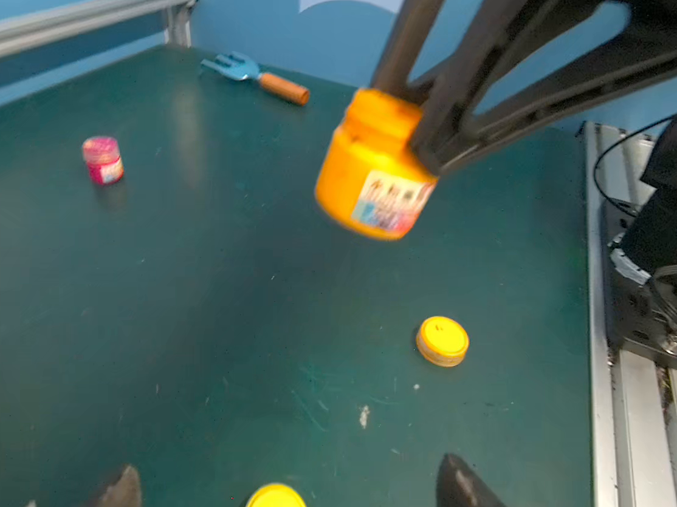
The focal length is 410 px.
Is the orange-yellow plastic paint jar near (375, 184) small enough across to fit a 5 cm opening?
Yes.

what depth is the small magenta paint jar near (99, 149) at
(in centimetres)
The depth is 39.8 cm.

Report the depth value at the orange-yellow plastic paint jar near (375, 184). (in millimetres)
Maybe 120 mm.

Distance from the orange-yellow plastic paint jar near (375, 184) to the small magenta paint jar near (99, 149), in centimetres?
Somewhere around 35.2 cm.

